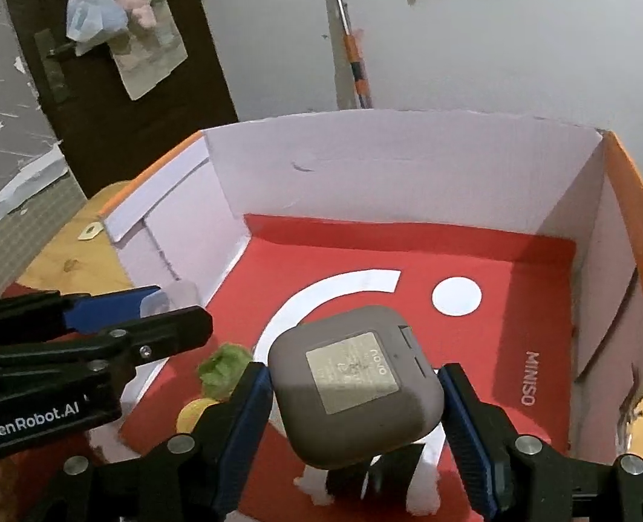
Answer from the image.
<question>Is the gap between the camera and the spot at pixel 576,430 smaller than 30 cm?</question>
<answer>yes</answer>
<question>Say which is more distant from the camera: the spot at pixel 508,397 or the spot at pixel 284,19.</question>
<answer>the spot at pixel 284,19</answer>
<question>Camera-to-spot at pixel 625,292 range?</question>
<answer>~11.8 cm</answer>
